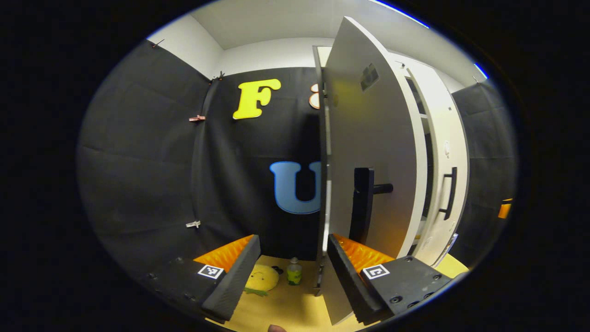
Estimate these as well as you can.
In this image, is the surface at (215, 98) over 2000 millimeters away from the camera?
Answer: no
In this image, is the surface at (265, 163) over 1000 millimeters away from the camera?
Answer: no
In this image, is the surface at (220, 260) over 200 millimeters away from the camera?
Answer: no
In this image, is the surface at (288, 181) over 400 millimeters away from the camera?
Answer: yes
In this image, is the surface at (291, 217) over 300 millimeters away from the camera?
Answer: yes
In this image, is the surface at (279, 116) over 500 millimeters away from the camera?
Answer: yes
